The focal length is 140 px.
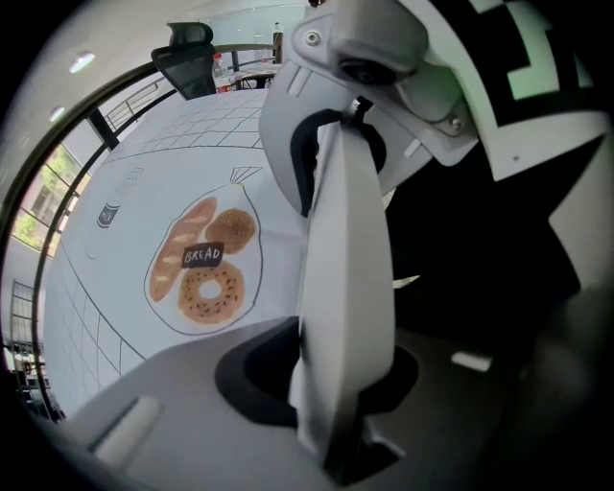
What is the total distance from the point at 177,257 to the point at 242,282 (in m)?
0.078

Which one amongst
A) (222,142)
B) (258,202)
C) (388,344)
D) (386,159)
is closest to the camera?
(388,344)

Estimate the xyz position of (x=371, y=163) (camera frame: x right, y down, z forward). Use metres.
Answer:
(0.037, -0.051, 0.078)

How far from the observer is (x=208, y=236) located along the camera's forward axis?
0.424 ft

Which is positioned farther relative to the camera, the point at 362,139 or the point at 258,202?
the point at 258,202

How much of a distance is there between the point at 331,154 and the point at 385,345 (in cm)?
12.2

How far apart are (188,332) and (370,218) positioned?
0.165m

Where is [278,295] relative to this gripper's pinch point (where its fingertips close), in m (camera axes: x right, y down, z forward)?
(-0.035, -0.011, 0.008)

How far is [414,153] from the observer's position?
0.211 feet

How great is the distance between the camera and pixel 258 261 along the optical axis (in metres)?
0.127

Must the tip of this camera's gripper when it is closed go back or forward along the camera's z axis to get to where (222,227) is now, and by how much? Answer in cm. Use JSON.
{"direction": "forward", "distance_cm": 2.4}

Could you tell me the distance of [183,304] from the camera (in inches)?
4.02

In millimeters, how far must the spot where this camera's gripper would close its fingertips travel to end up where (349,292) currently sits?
70

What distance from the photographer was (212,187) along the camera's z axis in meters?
0.153

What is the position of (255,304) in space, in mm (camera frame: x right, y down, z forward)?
(-46, 50, 112)

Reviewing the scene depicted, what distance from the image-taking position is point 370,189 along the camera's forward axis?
71 millimetres

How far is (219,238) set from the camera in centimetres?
13.0

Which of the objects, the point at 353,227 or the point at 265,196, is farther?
the point at 265,196

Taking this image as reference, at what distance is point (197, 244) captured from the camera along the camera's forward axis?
12.5cm

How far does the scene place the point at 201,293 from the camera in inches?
4.27

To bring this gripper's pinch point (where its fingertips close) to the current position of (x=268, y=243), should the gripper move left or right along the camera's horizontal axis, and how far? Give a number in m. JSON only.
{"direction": "left", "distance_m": 0.048}

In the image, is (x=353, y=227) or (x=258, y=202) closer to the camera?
(x=353, y=227)

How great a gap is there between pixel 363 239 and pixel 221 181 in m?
0.184

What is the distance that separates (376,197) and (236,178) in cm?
16.7

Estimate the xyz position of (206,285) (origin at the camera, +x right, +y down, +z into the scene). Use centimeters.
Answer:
(-9.4, 3.6, 11.2)

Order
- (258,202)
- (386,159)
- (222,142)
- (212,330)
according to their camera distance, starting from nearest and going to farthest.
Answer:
(386,159), (212,330), (258,202), (222,142)

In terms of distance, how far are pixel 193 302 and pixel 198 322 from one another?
19mm
